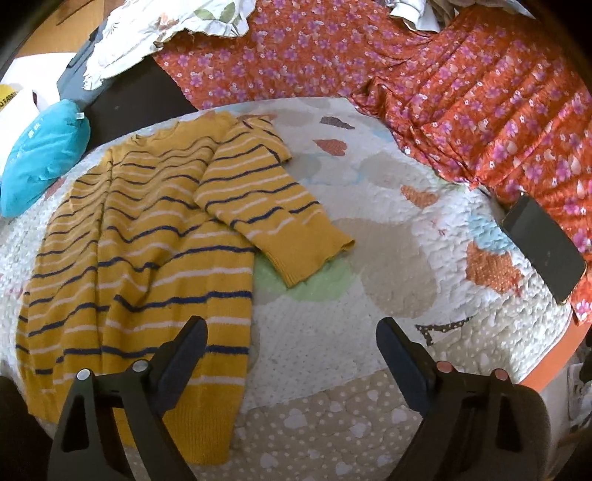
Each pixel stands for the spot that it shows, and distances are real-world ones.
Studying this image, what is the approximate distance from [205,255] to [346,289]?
11.6 cm

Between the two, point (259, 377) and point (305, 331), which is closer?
point (259, 377)

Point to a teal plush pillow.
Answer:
(41,152)

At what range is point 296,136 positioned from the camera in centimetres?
36.3

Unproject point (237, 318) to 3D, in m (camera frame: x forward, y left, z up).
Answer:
(0.147, 0.037, -0.043)

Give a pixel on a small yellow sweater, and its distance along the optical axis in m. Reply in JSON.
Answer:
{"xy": [148, 237], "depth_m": 0.178}

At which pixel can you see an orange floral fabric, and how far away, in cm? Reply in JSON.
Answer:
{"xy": [444, 93], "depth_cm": 29.7}

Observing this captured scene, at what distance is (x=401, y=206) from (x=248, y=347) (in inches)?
9.13

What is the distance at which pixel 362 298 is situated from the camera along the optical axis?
0.172m

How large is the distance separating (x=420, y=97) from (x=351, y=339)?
521mm

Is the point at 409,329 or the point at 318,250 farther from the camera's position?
the point at 318,250

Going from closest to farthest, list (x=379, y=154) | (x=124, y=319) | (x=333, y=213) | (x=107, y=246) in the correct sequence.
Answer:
(x=124, y=319)
(x=107, y=246)
(x=333, y=213)
(x=379, y=154)

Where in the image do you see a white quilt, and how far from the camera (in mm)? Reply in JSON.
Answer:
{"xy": [370, 229], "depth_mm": 224}

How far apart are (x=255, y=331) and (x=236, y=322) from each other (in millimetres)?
17

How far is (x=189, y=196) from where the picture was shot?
0.736 feet

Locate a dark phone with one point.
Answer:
[544,244]

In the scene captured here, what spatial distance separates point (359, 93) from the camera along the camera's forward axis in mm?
500

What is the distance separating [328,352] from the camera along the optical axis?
14.6 cm

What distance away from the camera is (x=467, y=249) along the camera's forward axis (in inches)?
7.85

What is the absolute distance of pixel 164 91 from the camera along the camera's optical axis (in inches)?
16.16

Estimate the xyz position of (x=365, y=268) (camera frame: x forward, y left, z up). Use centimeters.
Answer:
(19.1, -6.3, -1.2)

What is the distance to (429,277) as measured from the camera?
0.181 m
